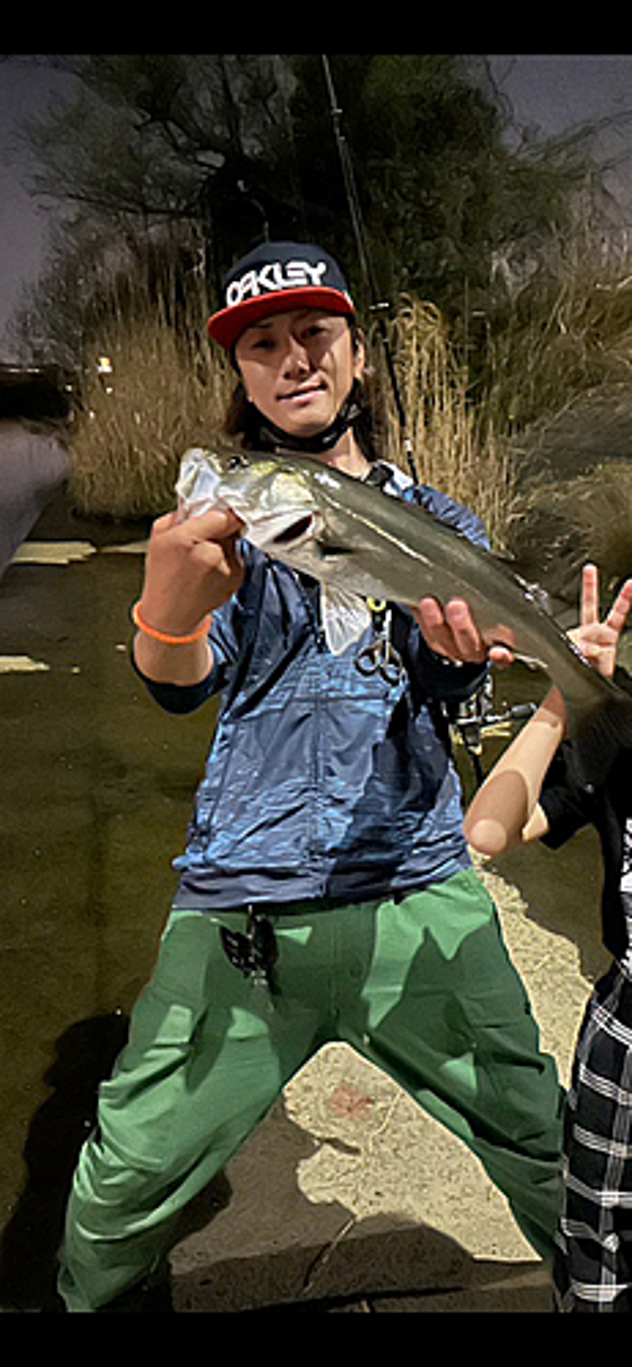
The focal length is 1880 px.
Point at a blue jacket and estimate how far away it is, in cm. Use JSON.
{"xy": [318, 755], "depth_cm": 262.1}
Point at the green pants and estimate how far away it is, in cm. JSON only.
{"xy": [258, 1040], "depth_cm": 264.1}
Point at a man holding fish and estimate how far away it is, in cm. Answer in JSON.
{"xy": [316, 794], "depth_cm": 262.6}
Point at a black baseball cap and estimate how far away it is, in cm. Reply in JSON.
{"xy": [277, 288], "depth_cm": 255.4}
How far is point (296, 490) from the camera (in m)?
2.378
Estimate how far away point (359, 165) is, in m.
2.945
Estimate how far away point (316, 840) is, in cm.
262.2
